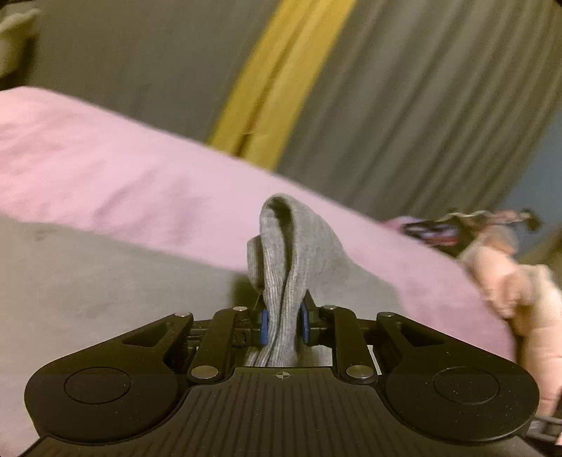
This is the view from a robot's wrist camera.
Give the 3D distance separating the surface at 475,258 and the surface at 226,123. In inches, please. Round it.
40 inches.
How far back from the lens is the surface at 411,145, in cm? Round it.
113 centimetres.
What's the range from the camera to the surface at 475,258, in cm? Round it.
61 centimetres.
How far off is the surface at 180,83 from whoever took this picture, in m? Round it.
0.93 metres.
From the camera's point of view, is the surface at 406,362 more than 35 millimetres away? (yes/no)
Yes.
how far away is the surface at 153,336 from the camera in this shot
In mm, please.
78 millimetres.
